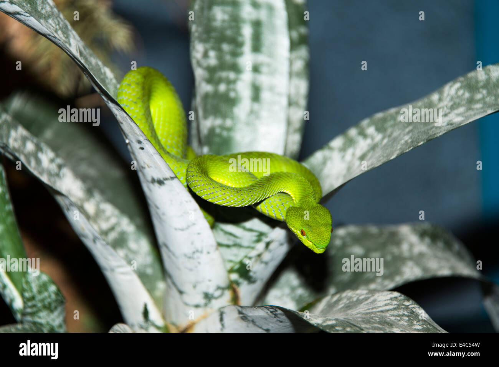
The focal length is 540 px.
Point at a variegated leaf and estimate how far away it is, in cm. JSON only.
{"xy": [374, 244], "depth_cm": 58.4}
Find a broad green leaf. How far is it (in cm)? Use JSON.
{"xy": [326, 316], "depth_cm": 38.0}
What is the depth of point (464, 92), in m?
0.43
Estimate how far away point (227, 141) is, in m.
0.54
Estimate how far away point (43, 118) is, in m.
0.61
